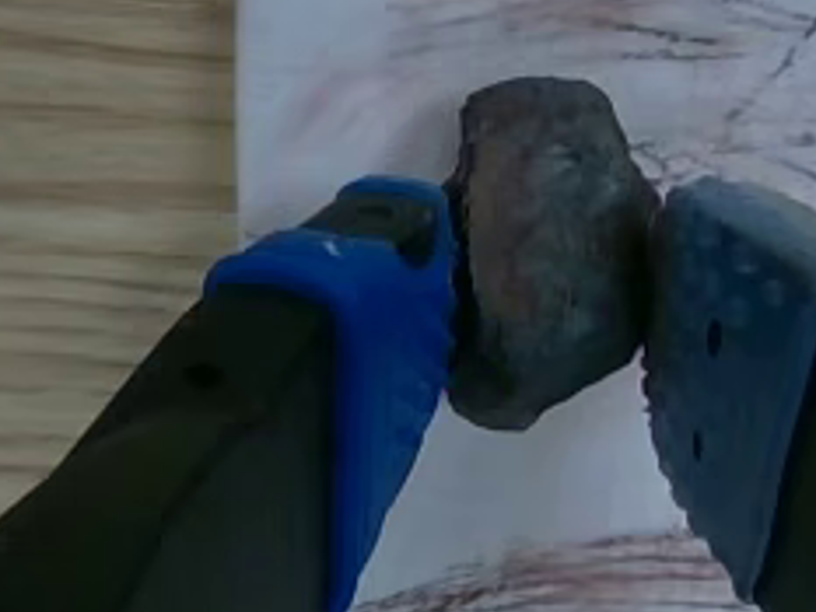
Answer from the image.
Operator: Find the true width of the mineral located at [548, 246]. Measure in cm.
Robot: It's about 1.8 centimetres across.
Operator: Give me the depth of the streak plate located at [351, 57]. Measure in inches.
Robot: The camera is 4.8 inches from the streak plate located at [351, 57].
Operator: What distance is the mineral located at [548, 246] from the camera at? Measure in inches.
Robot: Depth: 5.2 inches.
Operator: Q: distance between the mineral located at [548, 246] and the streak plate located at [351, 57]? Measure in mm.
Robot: Roughly 28 millimetres.
